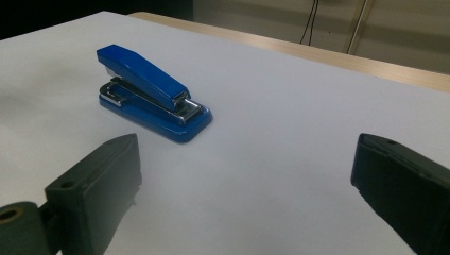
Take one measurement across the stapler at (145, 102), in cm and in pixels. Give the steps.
Physical size ≈ 5.7 cm
Edges: (135, 121), (162, 71)
Apparent size = √((162 - 135)² + (121 - 71)²) = 57 px
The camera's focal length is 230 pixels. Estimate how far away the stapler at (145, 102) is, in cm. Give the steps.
Depth = focal length · physical size / apparent size = 230 · 5.7 / 57 = 23.0 cm
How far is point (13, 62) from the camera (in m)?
0.352
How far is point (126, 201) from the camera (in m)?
0.082
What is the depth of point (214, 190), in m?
0.173
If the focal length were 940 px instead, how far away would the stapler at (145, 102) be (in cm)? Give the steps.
Depth = focal length · physical size / apparent size = 940 · 5.7 / 57 = 94.0 cm
